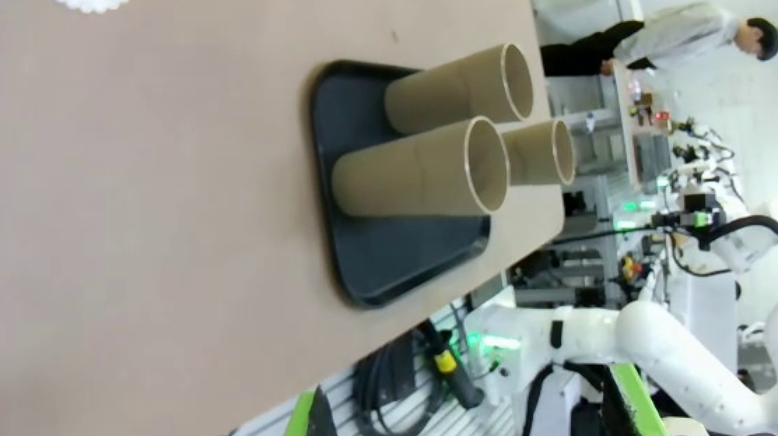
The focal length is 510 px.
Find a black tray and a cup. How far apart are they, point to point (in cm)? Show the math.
Black tray: pixel (384, 257), depth ≈ 55.9 cm
Cup: pixel (487, 83), depth ≈ 50.5 cm
Gap across the image ≈ 21.2 cm
Depth gap = 55.9 - 50.5 = 5.4 cm
Straight-line distance = √(gap across the image² + depth gap²) = √(21.2² + 5.4²) = 21.9 cm
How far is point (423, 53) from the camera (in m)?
0.679
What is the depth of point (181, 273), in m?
0.347
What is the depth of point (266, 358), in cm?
40.6
